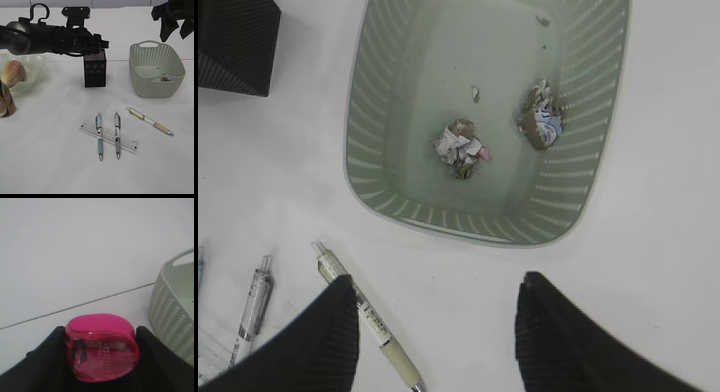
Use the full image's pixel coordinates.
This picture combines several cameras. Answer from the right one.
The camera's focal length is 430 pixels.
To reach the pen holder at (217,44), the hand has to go left.
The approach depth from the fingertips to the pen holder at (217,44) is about 17.3 centimetres.
